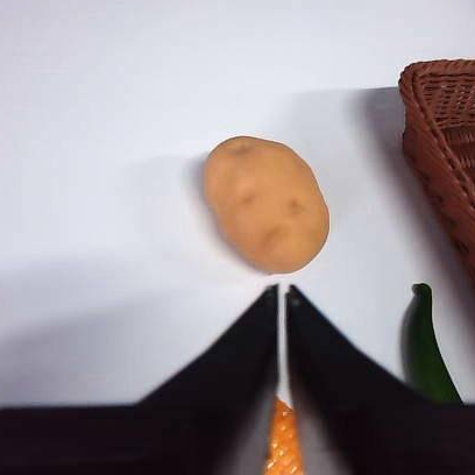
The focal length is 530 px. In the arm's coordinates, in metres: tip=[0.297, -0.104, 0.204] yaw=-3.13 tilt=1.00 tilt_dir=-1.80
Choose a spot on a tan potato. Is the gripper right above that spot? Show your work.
Tan potato: at (262, 192)
Spot straight below the gripper: (159, 436)
Offset right in the image ≈ 0.033 m
Offset up in the image ≈ 0.122 m
Image right, in the arm's axes = (cos(yaw), sin(yaw)) = (cos(-3.13), sin(-3.13)) = (-1.000, -0.012)
Image up, in the arm's axes = (-sin(yaw), cos(yaw)) = (0.012, -1.000)
Move = offset right × image right + offset up × image up = 0.033 × (-1.000, -0.012) + 0.122 × (0.012, -1.000) = (-0.032, -0.122) m
New position = tip + move = (0.297, -0.104) + (-0.032, -0.122) = (0.265, -0.226) m
Distance to move = √((-0.032)² + (-0.122)²) = 0.126 m
Lined up (within 0.02 m)? 0.126 ≥ 0.02, so no
